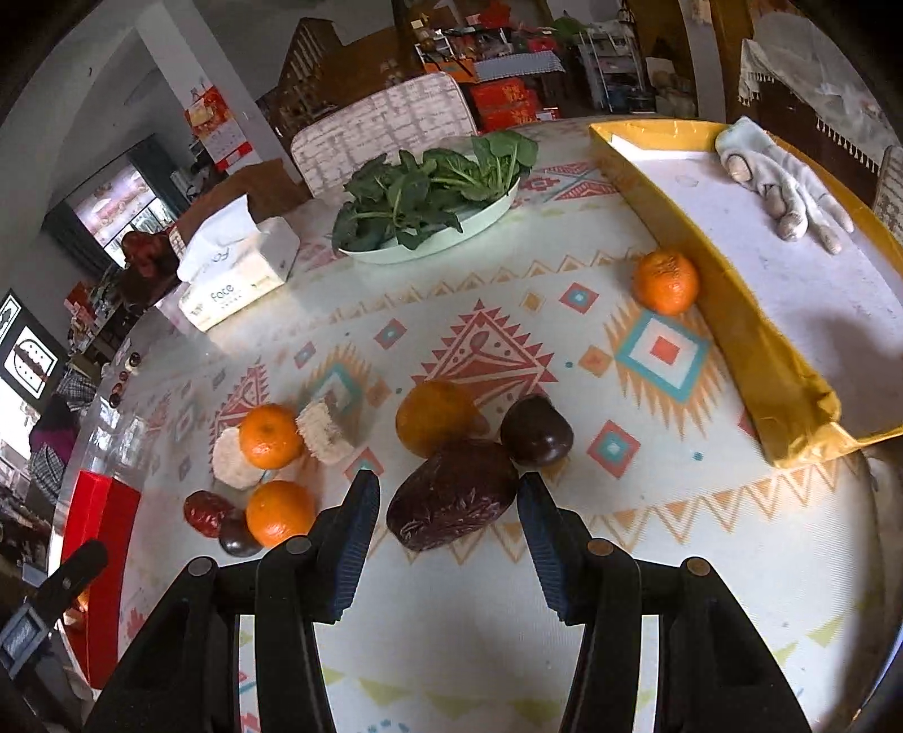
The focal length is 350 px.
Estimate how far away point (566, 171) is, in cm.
26.5
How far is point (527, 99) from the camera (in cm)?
139.7
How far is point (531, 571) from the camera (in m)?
0.111
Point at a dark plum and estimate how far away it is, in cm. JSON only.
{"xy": [537, 430], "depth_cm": 11.9}
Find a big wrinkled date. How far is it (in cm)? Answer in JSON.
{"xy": [452, 502], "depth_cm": 10.7}
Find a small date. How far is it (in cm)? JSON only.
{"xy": [206, 512], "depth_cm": 15.2}
